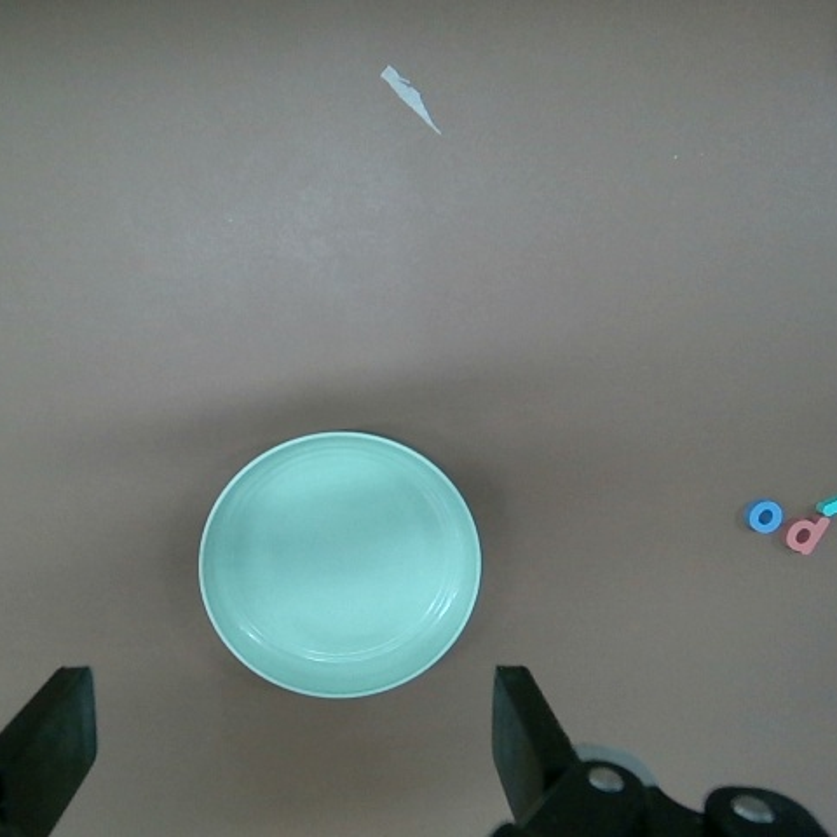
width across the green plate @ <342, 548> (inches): 7.8
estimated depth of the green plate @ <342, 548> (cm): 49.6
